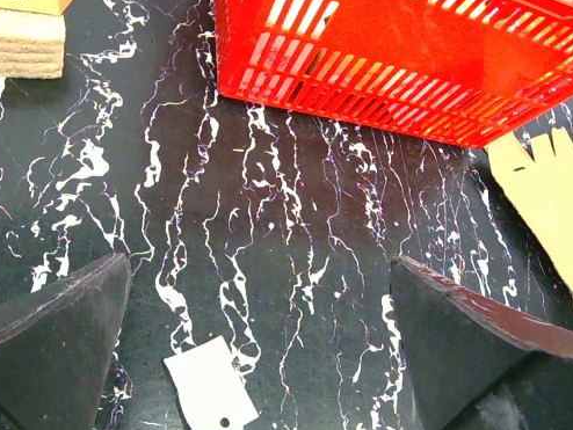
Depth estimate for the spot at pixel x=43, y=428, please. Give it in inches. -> 3.6
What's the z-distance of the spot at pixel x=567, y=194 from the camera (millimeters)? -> 691
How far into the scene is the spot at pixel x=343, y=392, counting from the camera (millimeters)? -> 391
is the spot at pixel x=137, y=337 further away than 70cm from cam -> No.
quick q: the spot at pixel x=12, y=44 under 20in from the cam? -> Yes.
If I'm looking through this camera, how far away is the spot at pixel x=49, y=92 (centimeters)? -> 40.3
